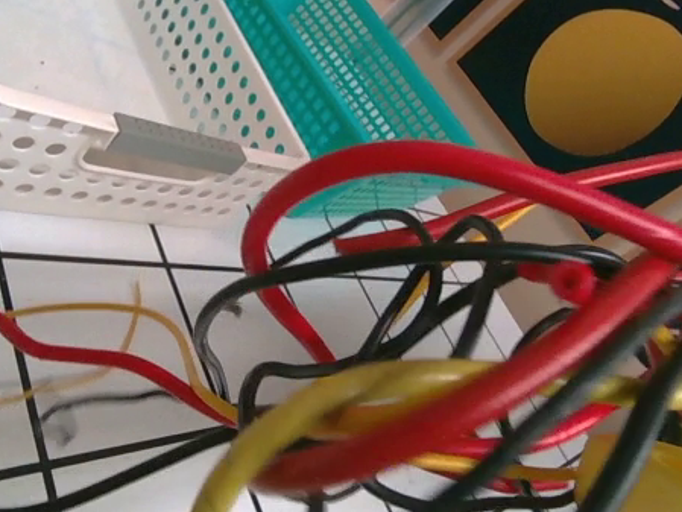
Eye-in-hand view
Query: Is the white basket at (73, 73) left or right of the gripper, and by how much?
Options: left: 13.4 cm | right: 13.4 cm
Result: left: 13.4 cm
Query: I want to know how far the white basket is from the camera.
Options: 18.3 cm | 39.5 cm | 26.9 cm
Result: 39.5 cm
